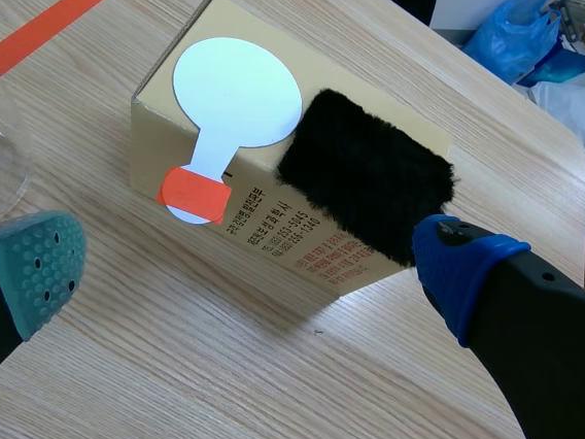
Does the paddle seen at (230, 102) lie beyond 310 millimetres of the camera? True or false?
False.

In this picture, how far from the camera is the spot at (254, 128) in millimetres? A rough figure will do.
About 212 millimetres.

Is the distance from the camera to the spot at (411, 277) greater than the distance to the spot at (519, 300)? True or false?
True.

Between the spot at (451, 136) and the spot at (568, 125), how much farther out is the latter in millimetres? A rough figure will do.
About 1451 millimetres.

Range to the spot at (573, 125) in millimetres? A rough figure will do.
About 1879 millimetres.

